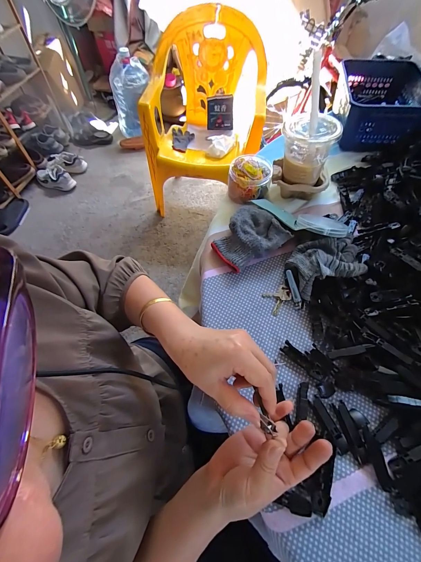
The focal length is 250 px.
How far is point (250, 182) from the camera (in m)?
0.46
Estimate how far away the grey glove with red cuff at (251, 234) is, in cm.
43.3
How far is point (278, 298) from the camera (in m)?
0.40
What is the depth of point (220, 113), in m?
1.29
